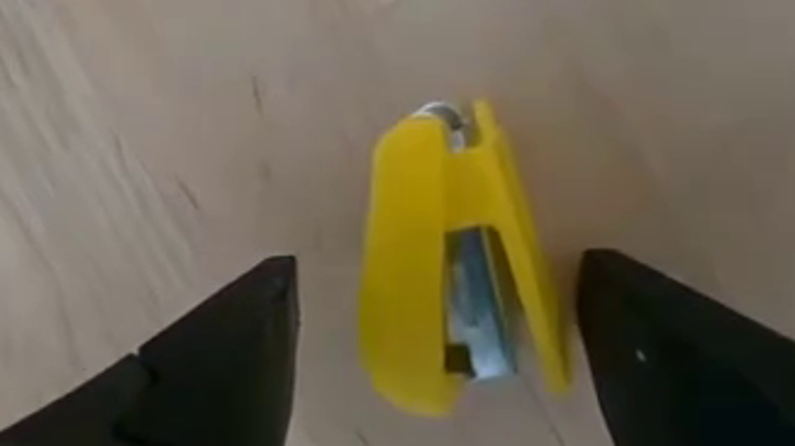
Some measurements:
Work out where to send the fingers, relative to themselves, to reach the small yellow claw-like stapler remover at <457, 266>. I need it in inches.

right 0.1 in / up 0.2 in / back 0.2 in

